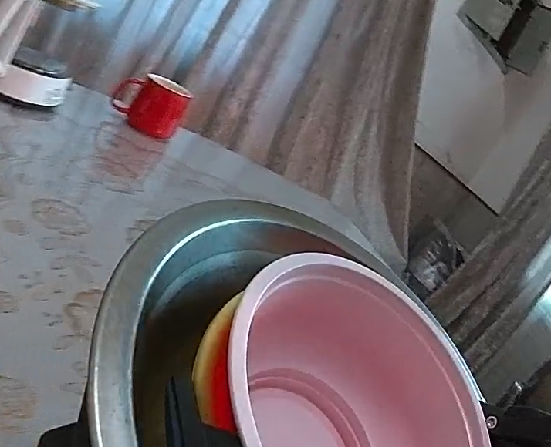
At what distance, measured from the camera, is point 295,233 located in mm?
175

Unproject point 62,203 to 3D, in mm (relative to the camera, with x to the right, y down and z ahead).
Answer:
(-195, -20, 405)

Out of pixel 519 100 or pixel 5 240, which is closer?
pixel 5 240

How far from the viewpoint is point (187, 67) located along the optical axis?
1.829 m

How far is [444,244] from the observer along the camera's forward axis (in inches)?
109.70

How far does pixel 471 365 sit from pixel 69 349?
2593 mm

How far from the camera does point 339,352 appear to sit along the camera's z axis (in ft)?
0.576

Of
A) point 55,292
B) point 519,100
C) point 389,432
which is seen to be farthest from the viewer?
point 519,100

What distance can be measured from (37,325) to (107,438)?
8.73 inches

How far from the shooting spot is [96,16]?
1578mm

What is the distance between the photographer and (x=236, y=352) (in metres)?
0.107

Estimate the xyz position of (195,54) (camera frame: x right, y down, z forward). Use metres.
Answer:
(-0.291, -0.687, 1.812)

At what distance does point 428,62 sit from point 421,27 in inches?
20.43

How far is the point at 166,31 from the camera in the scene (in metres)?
1.724

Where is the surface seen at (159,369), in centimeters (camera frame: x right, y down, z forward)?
(-3.1, 4.0, 12.1)

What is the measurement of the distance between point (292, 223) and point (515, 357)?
8.553 ft

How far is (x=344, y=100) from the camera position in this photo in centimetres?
194.7

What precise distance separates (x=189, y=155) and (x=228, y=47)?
4.043 feet

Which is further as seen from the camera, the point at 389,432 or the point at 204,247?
the point at 389,432

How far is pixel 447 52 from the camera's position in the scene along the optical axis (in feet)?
7.978

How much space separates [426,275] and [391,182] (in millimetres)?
844

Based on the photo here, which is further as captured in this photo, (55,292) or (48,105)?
(48,105)

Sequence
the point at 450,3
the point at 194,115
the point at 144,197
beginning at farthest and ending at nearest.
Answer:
the point at 450,3 → the point at 194,115 → the point at 144,197
